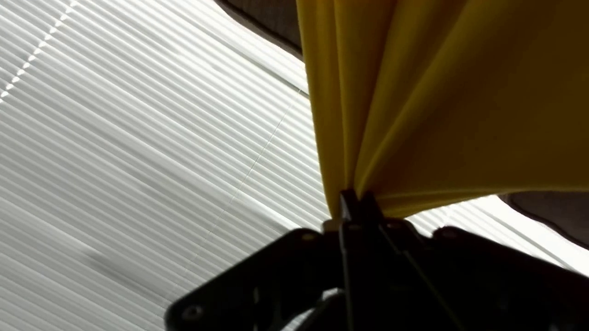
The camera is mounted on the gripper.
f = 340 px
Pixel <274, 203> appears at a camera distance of 822 mm.
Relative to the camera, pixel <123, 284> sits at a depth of 776 mm.
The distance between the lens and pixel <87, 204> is 781 mm.
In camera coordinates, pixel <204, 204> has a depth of 807 mm.
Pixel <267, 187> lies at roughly 823 mm from the camera.
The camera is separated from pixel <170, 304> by 783 mm.
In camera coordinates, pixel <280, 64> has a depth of 842 mm.
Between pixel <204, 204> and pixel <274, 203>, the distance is 165 mm.
